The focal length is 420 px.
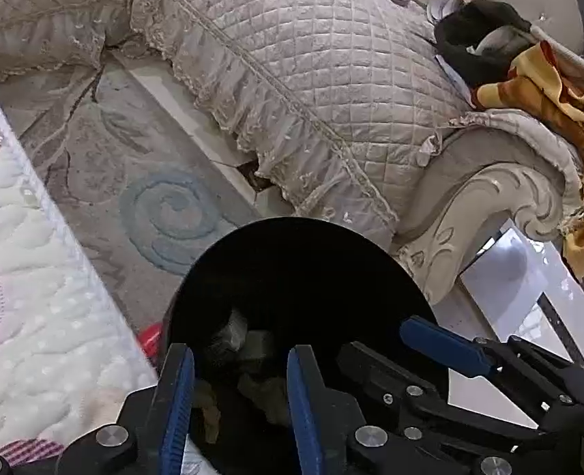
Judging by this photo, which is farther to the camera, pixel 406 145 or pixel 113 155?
pixel 113 155

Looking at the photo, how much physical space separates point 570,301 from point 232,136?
110.6 centimetres

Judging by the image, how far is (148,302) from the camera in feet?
2.331

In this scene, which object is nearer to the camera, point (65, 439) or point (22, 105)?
point (65, 439)

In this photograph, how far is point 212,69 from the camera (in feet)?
2.820

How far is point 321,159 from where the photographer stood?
739 mm

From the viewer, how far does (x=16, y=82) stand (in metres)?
0.831

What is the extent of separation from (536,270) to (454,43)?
57.4cm

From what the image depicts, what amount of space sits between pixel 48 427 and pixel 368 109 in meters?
0.619

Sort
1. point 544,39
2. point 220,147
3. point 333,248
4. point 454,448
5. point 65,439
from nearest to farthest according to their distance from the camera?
point 454,448 < point 65,439 < point 333,248 < point 544,39 < point 220,147

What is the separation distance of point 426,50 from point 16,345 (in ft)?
2.549

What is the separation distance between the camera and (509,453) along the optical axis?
0.134 meters

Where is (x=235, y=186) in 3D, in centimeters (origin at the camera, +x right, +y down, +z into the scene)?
(-12.4, -11.3, 91.9)

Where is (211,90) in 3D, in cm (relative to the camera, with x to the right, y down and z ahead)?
(-17.4, -33.2, 89.2)

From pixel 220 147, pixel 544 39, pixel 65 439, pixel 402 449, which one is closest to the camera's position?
pixel 402 449

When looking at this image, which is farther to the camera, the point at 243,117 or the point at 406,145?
the point at 243,117

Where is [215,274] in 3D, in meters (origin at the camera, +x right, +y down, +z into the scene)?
(-0.049, 0.023, 0.268)

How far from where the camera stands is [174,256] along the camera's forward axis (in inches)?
30.55

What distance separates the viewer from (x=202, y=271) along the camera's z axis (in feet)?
0.834

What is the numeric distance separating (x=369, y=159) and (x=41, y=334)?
1.878 feet

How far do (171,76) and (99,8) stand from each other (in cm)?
26.6

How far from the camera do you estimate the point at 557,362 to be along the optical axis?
19.7cm

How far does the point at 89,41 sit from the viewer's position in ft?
2.929
